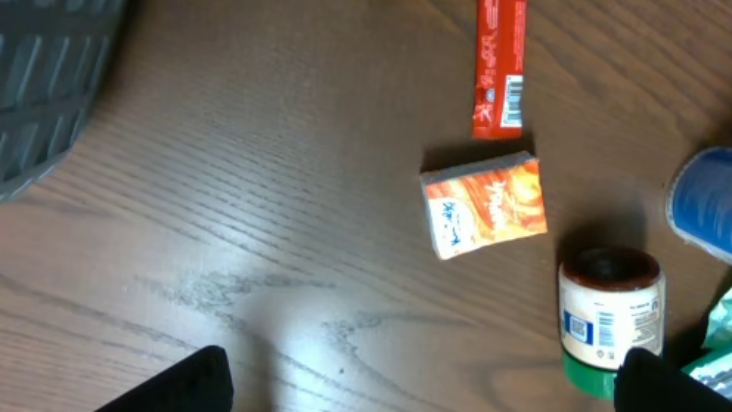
Q1. Which thirds line could the green lid reach without crossing the centre of the frame: left or right?
A1. right

Q2. Tearing strips off a print of this image starting at its top, which of the orange packet at pixel 483,197 or the green lid is torn away first?
A2. the orange packet

Q3. Pulling a blind down over this picture from the top, which disappears first: the green lid or the orange packet at pixel 483,197?
A3. the orange packet

Q4. A puck slides from the orange packet at pixel 483,197 horizontally toward the left border of the image. Will it go over the image's central vertical line?
A4. yes

